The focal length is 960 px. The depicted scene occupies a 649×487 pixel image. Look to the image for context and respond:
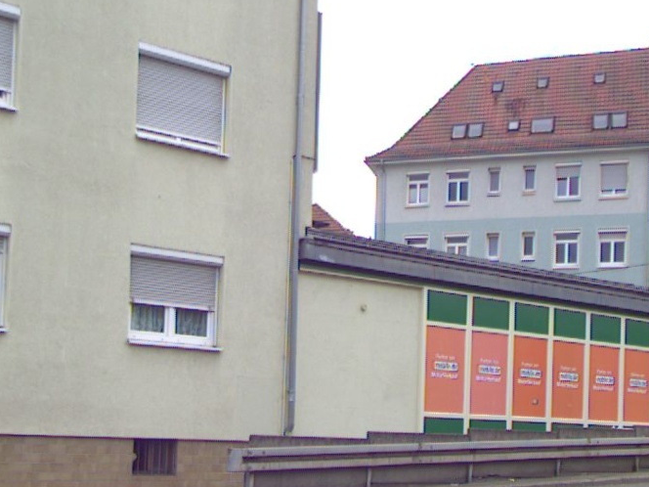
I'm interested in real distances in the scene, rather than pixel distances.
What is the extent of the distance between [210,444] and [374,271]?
434 cm

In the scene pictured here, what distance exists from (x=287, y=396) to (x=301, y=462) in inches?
86.9

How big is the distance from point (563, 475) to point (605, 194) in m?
37.8

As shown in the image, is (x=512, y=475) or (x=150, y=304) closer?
(x=150, y=304)

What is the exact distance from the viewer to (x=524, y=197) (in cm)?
5307

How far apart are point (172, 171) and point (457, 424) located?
5.89 meters

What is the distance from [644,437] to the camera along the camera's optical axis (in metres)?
18.4

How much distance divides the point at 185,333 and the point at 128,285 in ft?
3.97

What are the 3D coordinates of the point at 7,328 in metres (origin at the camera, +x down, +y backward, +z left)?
(1.07, -12.65, 4.30)

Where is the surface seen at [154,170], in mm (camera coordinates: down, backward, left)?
(-1045, -14456, 2556)

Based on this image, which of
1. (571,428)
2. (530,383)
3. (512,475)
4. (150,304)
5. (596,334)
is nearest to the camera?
(150,304)

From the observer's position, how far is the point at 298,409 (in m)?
15.8

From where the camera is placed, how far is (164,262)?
47.6 feet

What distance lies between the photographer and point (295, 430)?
1341 centimetres

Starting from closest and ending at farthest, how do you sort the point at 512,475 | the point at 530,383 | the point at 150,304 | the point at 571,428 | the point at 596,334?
the point at 150,304
the point at 512,475
the point at 571,428
the point at 530,383
the point at 596,334

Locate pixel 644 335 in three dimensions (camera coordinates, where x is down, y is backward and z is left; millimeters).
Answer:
(1994, -21868, -6878)

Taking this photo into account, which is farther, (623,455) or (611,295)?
(611,295)

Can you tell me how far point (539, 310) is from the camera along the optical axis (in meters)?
19.7

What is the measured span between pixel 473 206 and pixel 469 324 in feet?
117

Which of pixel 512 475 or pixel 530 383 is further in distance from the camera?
pixel 530 383

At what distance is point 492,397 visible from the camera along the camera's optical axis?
18637 mm

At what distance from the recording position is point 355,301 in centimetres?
1675

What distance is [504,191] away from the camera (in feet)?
175
